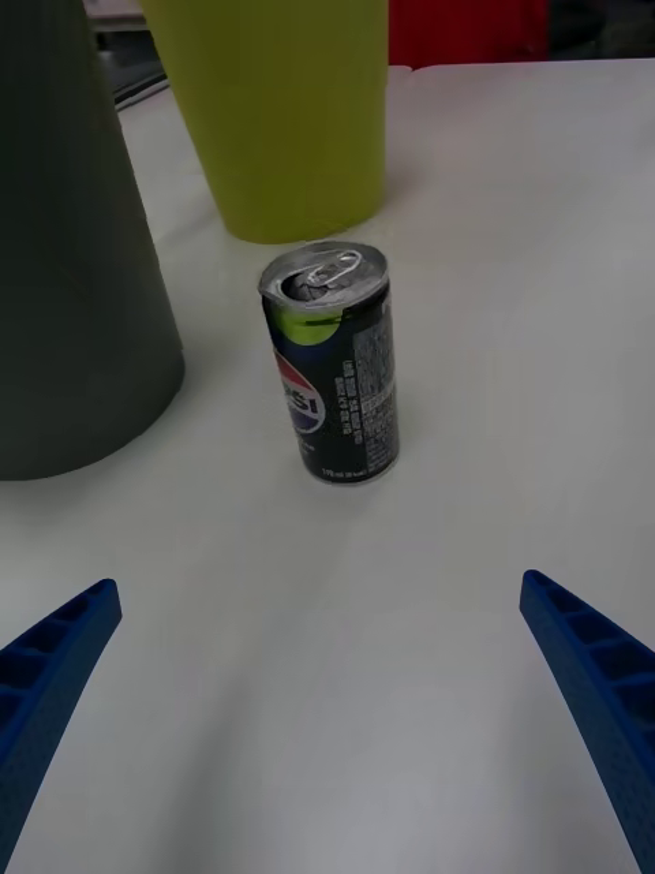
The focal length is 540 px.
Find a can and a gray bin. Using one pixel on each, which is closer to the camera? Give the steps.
Can: pixel (336, 368), depth ≈ 21.1 cm
Gray bin: pixel (70, 273), depth ≈ 24.3 cm
Comparison: 21.1 < 24.3
Answer: can
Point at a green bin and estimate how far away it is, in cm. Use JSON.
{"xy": [281, 109], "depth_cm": 38.4}
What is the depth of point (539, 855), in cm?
15.8
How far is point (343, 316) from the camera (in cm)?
19.7
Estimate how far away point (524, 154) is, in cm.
51.4
